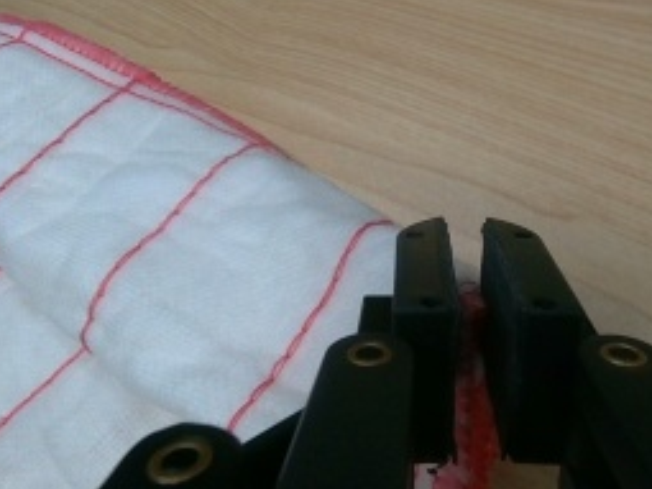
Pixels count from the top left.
depth from camera for point x=484, y=188 -> 14.9 centimetres or so.
Between point x=612, y=305 and point x=599, y=14, which is nearer the lens? -> Closer: point x=612, y=305
Need depth of point x=315, y=154 from the camera. -> About 17.0 centimetres.
Between point x=49, y=485 and point x=359, y=124, which is at greater depth? -> Point x=359, y=124 is deeper.
Tell me the distance between the camera and point x=44, y=472. -> Approximately 12.6 centimetres.
